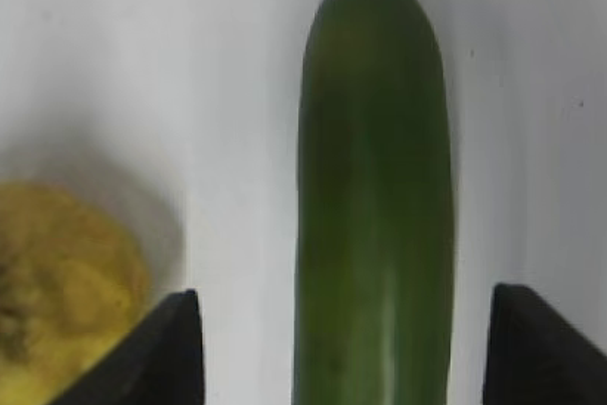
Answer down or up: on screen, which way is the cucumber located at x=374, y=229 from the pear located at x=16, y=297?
Up.
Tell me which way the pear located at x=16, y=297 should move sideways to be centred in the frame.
Right.
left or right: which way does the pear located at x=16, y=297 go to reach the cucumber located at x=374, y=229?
Right.
